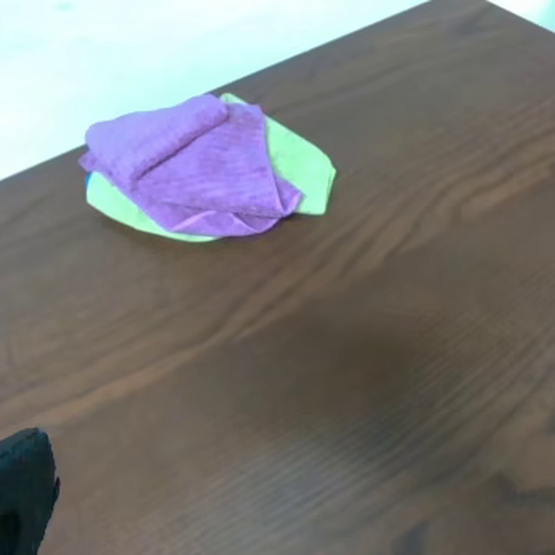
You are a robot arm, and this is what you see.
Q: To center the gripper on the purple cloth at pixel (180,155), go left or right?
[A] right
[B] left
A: [B] left
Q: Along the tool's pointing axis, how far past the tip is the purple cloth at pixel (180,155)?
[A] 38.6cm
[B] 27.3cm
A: [A] 38.6cm
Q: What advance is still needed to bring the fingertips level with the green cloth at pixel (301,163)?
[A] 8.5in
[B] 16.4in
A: [B] 16.4in
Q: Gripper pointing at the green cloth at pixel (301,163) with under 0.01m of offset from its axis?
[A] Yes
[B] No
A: [B] No
